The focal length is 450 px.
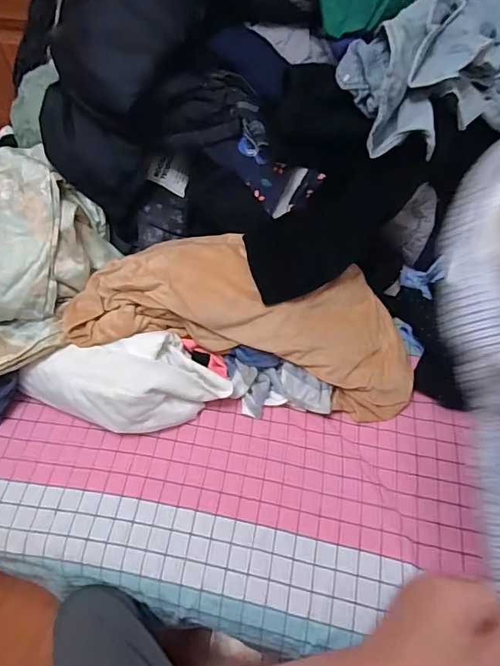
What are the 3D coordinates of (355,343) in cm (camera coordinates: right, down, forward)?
(17.3, 1.7, 74.3)

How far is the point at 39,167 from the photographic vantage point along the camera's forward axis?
0.750 meters

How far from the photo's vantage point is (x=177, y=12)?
665 mm

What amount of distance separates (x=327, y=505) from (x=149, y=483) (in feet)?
0.886

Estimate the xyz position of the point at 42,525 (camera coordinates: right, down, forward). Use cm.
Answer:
(-30.5, 28.3, 67.1)

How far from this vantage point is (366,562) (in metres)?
0.630

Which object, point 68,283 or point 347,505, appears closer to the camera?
point 347,505

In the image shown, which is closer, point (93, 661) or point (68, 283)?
point (93, 661)

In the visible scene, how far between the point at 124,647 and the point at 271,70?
34.96 inches

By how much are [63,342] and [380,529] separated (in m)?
0.558

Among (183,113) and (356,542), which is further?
(183,113)

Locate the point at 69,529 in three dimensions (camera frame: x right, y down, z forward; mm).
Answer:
(-263, 286, 663)

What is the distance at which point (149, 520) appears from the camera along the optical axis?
668 mm

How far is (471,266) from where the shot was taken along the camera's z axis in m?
0.308

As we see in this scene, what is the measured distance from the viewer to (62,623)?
62.3cm

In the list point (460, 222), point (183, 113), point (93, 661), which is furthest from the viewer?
point (183, 113)

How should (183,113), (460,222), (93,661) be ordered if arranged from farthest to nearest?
(183,113), (93,661), (460,222)

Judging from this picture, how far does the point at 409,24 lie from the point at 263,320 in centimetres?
45.9

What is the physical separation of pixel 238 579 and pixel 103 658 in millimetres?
202

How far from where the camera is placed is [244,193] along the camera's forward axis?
75.0 cm

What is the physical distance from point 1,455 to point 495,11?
1078 mm

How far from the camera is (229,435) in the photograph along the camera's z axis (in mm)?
740

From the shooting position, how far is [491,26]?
714mm
